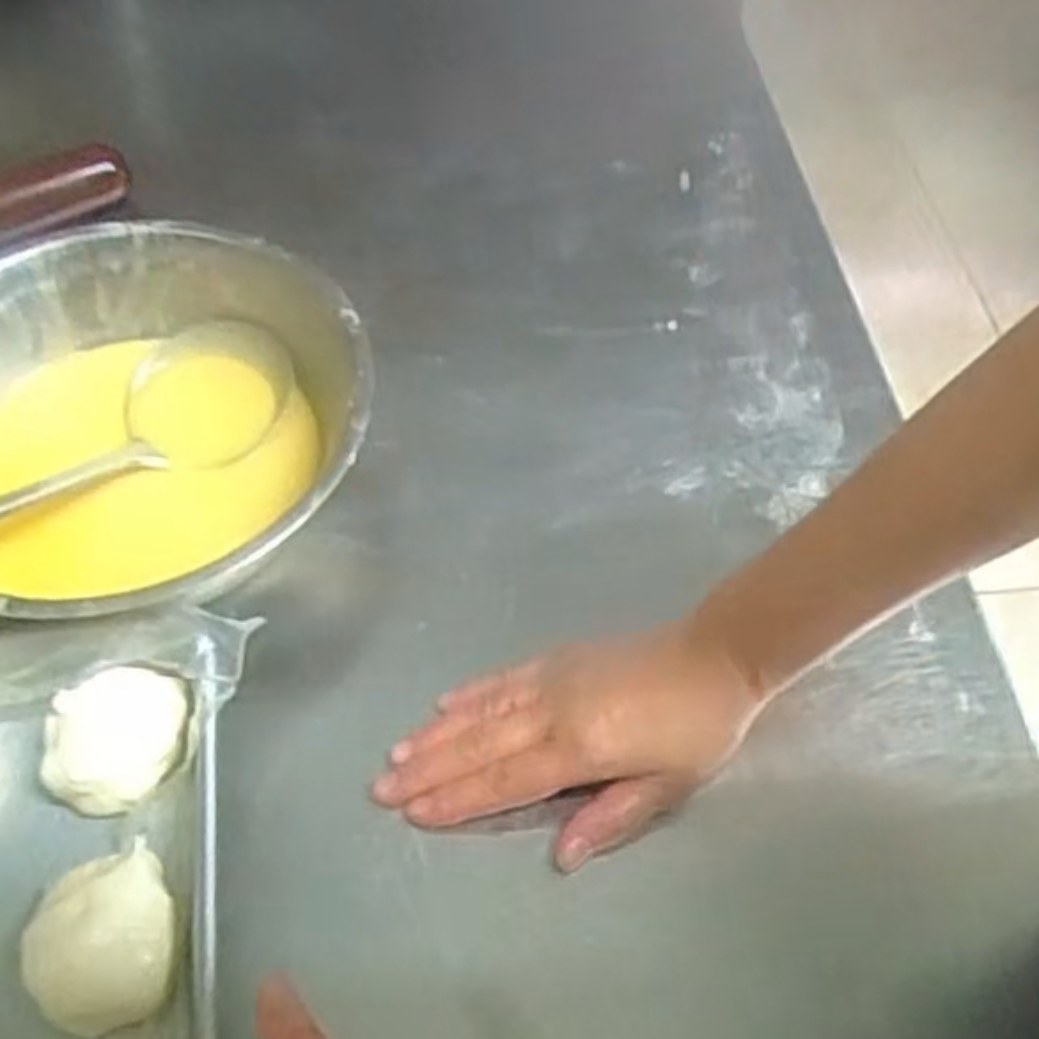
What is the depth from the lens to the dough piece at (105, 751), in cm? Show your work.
Edge pixels: (43, 740), (186, 740)
Actual size across the view ≈ 6.4 cm
Size in pixels = 186 - 43 = 143 px
Focal length ≈ 1140 px
Depth = focal length · actual size / size in pixels = 1140 · 6.4 / 143 = 51.0 cm
